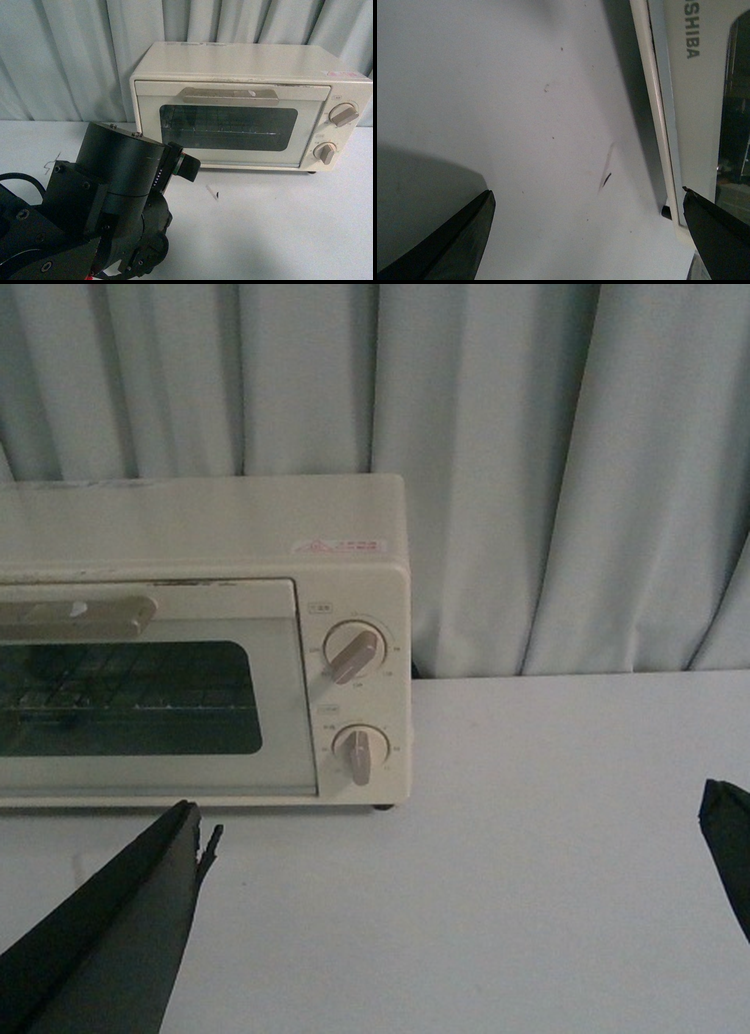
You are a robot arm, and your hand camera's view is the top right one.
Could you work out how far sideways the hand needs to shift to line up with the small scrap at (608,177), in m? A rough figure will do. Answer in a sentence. The side offset from the fingertips to the small scrap at (608,177) works out to 0.03 m right.
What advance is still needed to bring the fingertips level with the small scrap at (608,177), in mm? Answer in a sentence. Along the gripper's pointing direction, the small scrap at (608,177) lies ahead of the fingertips by 72 mm.
